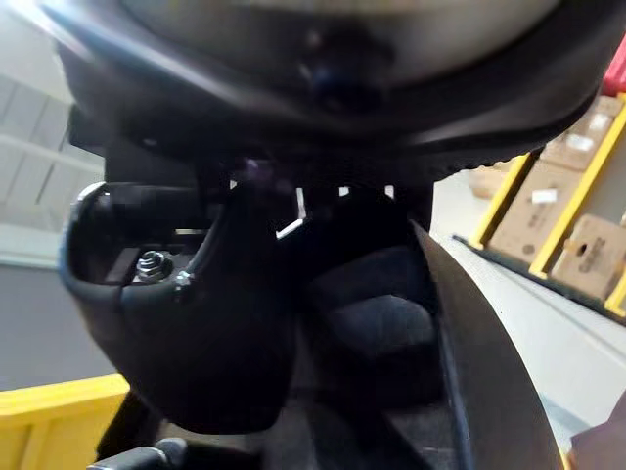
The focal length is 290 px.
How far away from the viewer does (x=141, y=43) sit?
2.00 inches

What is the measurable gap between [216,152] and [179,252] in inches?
0.98

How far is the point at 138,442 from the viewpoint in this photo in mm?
78

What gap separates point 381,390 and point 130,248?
70 millimetres

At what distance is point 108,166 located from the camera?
7.2 cm

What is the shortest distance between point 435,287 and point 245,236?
0.052 metres

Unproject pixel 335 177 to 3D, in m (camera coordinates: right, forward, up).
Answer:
(0.004, 0.074, 0.015)

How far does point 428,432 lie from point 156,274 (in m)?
0.069

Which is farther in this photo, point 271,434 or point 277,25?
point 271,434

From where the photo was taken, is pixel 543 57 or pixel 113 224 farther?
pixel 113 224

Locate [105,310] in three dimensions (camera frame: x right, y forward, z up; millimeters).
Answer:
(-44, 60, -15)

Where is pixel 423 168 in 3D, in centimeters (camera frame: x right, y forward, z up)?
(2.5, 7.0, 1.7)

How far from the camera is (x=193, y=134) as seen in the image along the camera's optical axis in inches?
2.48

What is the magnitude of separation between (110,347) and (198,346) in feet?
0.062

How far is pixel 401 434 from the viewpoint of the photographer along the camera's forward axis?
0.068 meters

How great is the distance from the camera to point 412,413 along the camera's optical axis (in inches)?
2.71

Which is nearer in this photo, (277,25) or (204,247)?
(277,25)

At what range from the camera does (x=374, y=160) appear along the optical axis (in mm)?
67

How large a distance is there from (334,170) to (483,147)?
0.034m

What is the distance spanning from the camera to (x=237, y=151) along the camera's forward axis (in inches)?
2.58

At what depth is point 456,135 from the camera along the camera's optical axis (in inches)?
2.46
